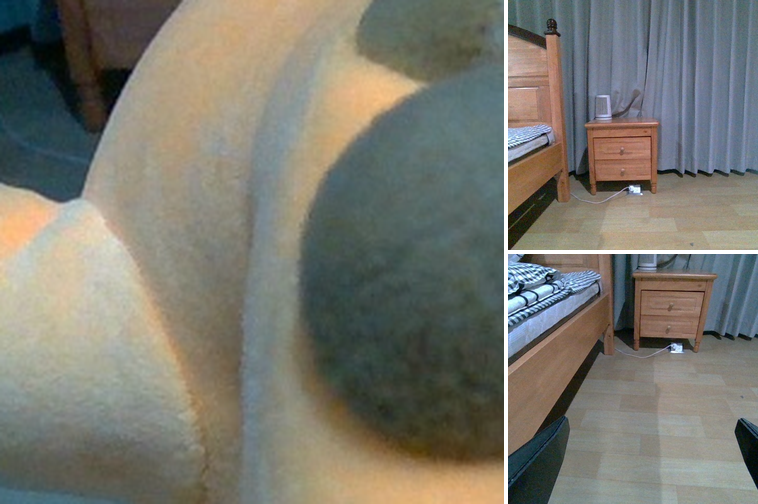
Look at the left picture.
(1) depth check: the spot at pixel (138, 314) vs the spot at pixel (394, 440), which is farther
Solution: The spot at pixel (138, 314).
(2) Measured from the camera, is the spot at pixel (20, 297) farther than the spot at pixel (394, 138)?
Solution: Yep.
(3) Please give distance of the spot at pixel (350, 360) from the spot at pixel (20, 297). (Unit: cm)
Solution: About 8.0 centimeters.
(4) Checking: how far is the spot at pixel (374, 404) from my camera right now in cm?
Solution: About 5.3 centimeters.
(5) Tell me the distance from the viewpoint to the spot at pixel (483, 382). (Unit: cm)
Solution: About 4.9 centimeters.
